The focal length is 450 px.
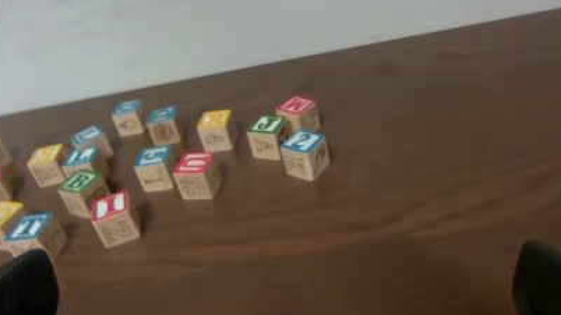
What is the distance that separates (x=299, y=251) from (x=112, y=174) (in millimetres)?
233

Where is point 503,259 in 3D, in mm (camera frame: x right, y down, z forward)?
(138, 63, 286)

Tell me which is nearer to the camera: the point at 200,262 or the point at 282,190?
the point at 200,262

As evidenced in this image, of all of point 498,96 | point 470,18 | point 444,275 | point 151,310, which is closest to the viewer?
point 444,275

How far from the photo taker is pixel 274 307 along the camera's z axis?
293mm

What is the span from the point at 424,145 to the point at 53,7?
0.485m

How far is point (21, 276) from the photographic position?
0.083m

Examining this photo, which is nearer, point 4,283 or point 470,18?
point 4,283

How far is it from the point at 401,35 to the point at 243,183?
0.331 meters

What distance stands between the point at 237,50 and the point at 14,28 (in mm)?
295

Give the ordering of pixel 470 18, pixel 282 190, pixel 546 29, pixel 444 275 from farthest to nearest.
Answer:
pixel 470 18 > pixel 546 29 > pixel 282 190 > pixel 444 275

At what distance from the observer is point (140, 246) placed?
365mm

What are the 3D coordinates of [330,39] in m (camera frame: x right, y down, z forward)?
(0.066, -0.158, 0.598)

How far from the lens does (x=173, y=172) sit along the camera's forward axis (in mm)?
387

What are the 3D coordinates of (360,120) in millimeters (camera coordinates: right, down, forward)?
(80, -37, 451)

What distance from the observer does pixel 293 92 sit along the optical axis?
529 mm

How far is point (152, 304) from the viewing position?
315 millimetres

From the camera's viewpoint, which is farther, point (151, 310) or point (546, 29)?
point (546, 29)

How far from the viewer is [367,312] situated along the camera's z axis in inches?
10.88

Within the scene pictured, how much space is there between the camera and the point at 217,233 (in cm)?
35.9

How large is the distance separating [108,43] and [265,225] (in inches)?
15.12

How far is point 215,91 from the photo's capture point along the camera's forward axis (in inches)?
22.67

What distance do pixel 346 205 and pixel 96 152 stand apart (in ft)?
0.831
